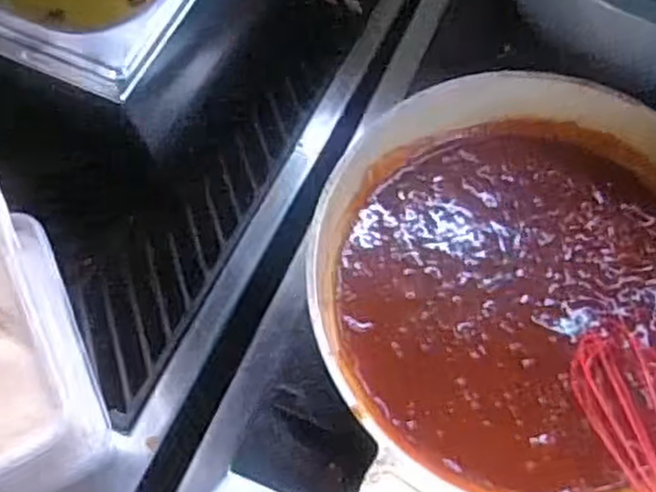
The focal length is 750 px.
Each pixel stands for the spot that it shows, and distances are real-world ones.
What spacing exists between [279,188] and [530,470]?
0.270 meters

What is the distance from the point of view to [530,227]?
514mm

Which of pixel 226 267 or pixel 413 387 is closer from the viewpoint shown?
pixel 413 387

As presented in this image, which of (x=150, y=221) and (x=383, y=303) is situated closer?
(x=383, y=303)

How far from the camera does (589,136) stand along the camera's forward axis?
0.517 metres

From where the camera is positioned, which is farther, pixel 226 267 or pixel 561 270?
pixel 226 267

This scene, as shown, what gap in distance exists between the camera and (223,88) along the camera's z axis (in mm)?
608

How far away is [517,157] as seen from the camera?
0.529 m

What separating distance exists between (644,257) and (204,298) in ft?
1.015

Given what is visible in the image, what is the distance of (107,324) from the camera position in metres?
0.548

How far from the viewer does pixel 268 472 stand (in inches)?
19.83

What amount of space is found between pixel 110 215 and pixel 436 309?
10.22 inches

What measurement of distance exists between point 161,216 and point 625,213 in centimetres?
34.1

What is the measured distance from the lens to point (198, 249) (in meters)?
0.566

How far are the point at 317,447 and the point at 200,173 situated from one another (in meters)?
0.226

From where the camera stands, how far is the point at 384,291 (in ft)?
1.615

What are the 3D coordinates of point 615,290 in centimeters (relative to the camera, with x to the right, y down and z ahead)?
(19.5, 3.0, 49.5)

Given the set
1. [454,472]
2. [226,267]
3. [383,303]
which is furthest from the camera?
[226,267]

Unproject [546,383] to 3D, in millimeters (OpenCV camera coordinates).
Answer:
(137, 85, 468)

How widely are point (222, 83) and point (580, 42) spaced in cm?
28.3

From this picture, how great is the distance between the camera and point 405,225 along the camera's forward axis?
51.2cm

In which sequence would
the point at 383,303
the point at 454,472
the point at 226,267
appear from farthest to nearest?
1. the point at 226,267
2. the point at 383,303
3. the point at 454,472

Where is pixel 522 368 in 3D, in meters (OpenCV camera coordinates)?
(0.124, 0.077, 0.474)
